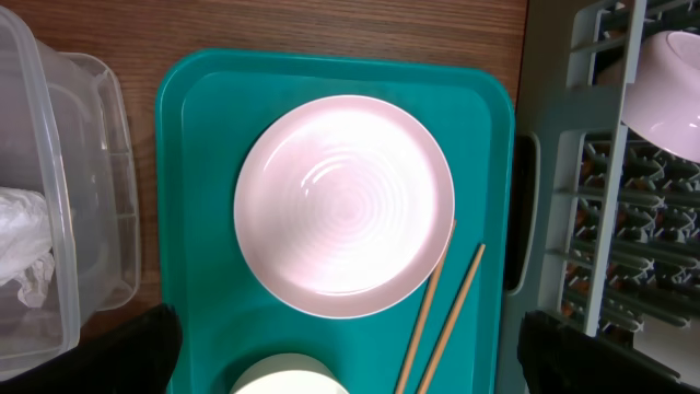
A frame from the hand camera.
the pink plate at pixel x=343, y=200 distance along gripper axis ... 21 cm
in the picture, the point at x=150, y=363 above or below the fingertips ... below
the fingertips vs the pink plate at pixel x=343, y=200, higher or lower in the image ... lower
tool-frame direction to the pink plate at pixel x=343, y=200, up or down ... down
